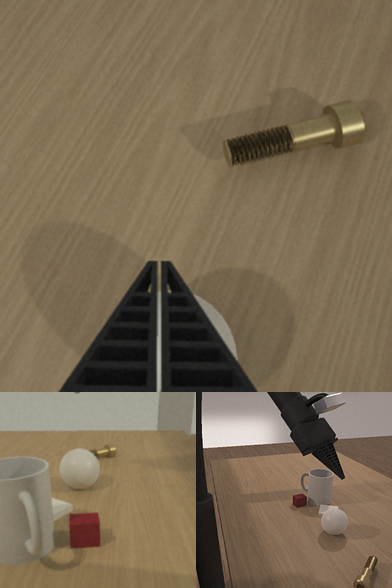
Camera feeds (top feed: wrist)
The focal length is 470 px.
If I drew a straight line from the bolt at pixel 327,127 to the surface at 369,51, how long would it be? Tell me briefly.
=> roughly 3.9in
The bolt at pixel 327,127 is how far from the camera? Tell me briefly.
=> It's roughly 12.7in from the lens.
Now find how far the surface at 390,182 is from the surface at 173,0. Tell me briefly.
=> About 9.2in.
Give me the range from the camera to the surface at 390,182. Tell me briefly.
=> Around 13.1in.
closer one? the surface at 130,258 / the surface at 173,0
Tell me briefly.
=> The surface at 130,258 is nearer.
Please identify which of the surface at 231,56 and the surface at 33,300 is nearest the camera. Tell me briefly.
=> The surface at 33,300 is closer to the camera.
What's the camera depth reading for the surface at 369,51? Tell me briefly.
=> It's about 14.8in away.
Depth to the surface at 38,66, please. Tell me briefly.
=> Looks like 15.0in.
